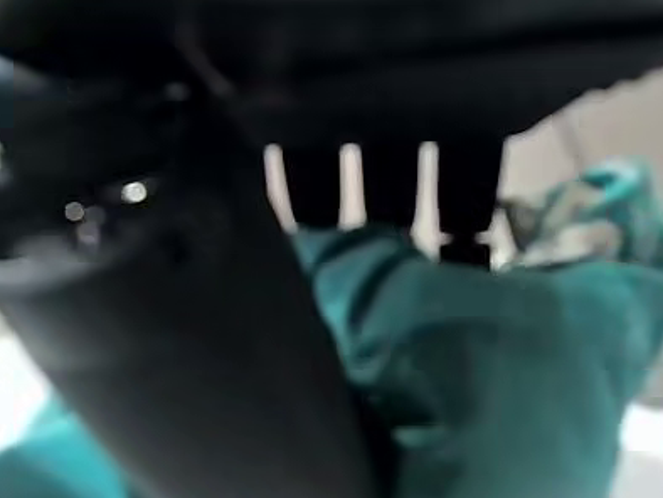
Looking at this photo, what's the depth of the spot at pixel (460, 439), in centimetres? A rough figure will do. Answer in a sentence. The z-distance from the camera to the spot at pixel (460, 439) is 9 cm.
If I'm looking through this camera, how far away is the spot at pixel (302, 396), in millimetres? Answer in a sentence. Along the camera's viewing axis, the spot at pixel (302, 396) is 67 mm out.
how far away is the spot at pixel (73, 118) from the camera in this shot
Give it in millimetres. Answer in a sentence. The spot at pixel (73, 118) is at a depth of 59 mm.
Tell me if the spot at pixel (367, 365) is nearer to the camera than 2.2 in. nope
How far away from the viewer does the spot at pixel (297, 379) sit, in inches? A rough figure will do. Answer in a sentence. Along the camera's viewing axis, the spot at pixel (297, 379) is 3 in out.
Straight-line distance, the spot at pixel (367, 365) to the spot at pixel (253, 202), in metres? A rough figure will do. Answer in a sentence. Between the spot at pixel (367, 365) and the spot at pixel (253, 202), the distance is 0.05 m.
